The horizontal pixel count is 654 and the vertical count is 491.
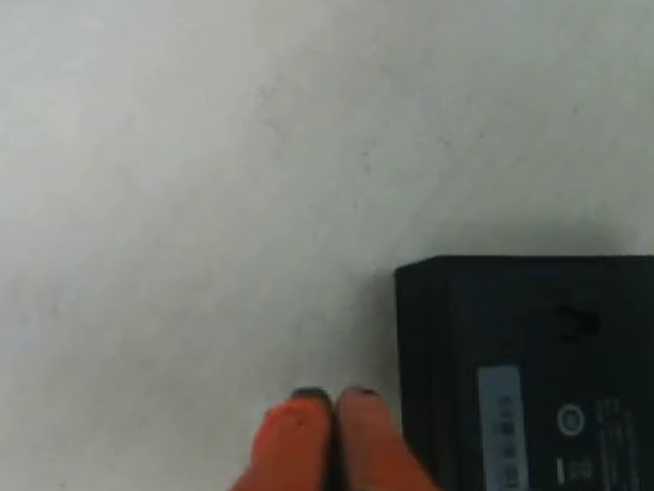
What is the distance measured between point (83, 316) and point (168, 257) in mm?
20

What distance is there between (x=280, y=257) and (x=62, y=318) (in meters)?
0.04

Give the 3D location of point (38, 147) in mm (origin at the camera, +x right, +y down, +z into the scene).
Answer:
(-57, -19, 148)

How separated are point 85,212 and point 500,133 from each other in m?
0.10

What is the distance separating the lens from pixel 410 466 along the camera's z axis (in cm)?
9.2

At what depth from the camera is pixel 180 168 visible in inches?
6.15

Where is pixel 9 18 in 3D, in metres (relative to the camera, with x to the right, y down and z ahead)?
(-0.064, -0.045, 0.151)

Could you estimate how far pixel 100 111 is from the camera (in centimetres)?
15.3

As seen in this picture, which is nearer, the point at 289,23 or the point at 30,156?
the point at 30,156

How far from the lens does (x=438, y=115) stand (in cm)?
17.7

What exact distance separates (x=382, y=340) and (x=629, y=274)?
0.171 feet

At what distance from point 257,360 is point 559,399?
0.06 meters

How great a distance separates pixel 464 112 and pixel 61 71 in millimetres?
91

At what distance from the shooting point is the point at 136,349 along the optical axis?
14.8cm

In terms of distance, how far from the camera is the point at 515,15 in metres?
0.19

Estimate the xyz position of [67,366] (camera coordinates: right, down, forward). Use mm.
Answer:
(-50, 23, 143)

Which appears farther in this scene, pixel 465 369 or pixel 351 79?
pixel 351 79

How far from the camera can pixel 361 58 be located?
17.3cm

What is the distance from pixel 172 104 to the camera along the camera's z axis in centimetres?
15.8

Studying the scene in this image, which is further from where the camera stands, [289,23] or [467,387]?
[289,23]

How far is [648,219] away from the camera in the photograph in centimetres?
19.0
